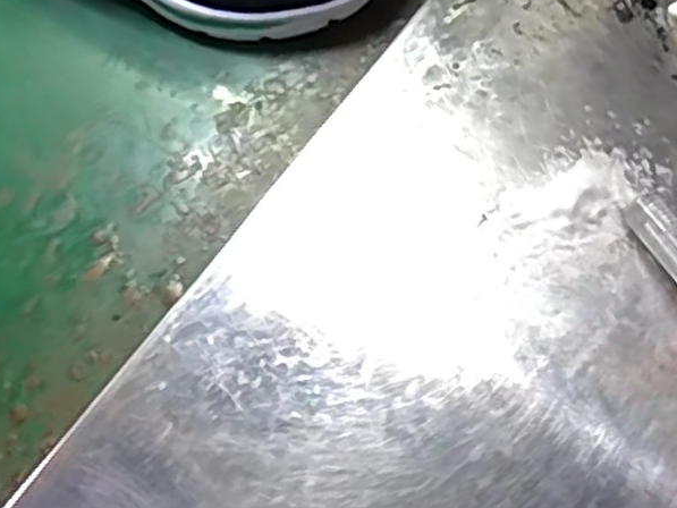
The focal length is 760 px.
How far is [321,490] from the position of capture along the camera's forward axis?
0.315 m

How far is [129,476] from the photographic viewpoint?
32.9 cm

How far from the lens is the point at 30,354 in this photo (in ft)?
1.264

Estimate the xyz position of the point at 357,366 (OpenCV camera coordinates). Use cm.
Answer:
(0.9, 5.0, 33.2)

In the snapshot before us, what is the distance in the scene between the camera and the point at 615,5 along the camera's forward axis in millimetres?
372

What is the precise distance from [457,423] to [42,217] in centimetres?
22.6

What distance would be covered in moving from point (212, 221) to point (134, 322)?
0.060 metres

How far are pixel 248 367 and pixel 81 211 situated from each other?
0.418ft

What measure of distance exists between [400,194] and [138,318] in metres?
0.136

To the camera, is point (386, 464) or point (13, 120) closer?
point (386, 464)

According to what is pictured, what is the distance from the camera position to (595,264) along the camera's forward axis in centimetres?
32.9

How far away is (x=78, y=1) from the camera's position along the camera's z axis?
439 mm

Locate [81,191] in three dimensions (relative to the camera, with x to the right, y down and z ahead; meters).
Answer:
(-0.120, -0.028, 0.411)

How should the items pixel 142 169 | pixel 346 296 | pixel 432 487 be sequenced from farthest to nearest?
pixel 142 169
pixel 346 296
pixel 432 487

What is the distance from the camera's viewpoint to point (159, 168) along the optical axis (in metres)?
0.409

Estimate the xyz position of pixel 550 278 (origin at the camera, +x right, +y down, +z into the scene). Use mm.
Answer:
(95, 10, 330)

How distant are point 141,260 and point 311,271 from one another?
0.092m

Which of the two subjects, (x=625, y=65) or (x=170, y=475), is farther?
(x=625, y=65)

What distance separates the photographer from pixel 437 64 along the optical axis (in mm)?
374

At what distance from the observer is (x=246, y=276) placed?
0.353 m

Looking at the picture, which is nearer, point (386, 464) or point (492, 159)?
point (386, 464)

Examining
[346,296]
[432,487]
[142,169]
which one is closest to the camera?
[432,487]

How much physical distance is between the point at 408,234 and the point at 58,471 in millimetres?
177
